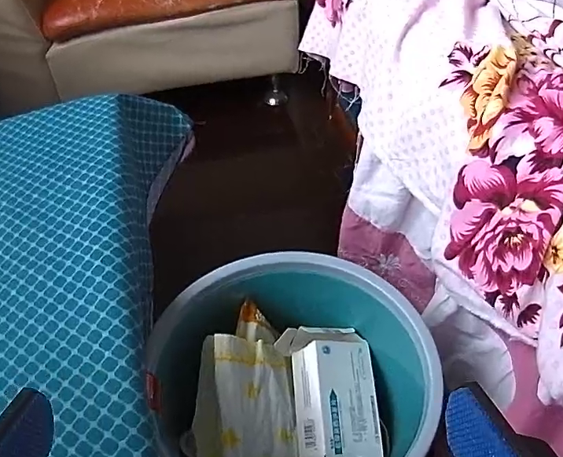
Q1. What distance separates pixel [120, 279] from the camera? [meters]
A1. 0.347

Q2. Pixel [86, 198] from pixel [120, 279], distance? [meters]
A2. 0.106

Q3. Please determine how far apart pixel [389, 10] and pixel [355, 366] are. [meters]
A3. 0.411

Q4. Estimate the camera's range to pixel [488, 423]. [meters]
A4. 0.091

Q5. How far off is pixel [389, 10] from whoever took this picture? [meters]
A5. 0.538

